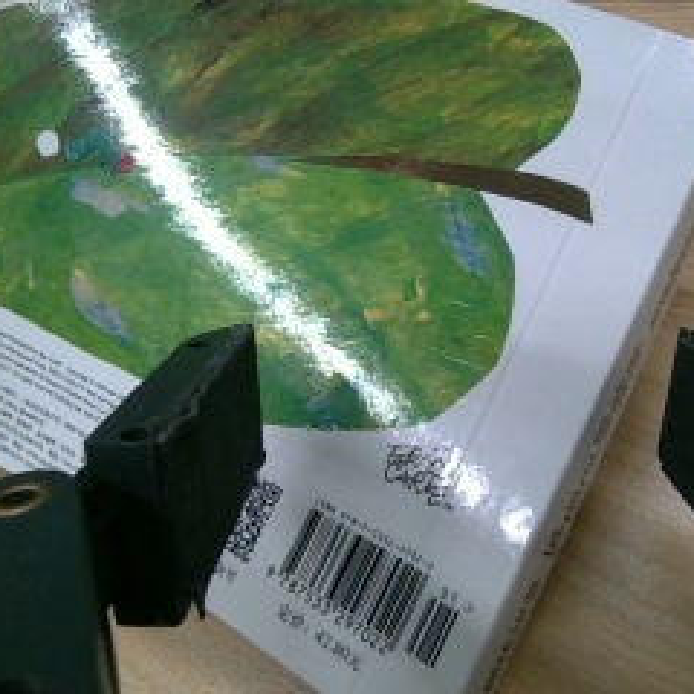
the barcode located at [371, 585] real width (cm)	1.2
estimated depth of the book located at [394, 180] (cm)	11.6
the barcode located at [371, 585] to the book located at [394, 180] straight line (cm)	7.0
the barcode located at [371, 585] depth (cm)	9.7
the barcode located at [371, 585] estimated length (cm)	2.1
